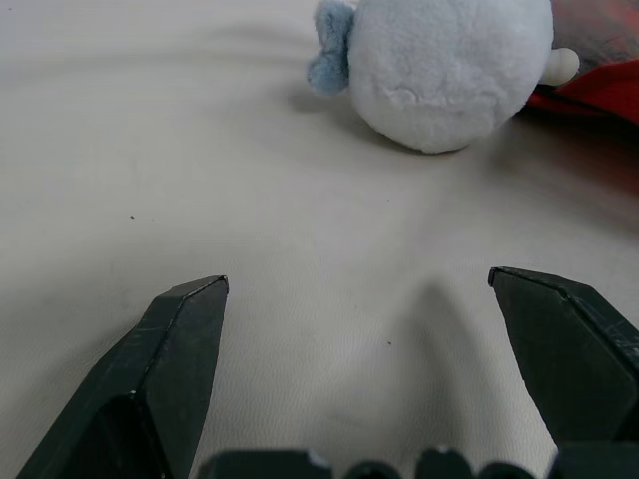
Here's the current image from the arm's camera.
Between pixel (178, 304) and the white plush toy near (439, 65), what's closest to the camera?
Pixel (178, 304)
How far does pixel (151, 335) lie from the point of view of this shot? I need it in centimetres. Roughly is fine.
7 cm
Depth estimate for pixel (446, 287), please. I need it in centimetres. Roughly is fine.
12 cm
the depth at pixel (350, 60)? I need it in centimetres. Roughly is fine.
15 cm
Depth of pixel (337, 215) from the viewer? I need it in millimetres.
143 mm
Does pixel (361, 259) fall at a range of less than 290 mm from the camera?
Yep
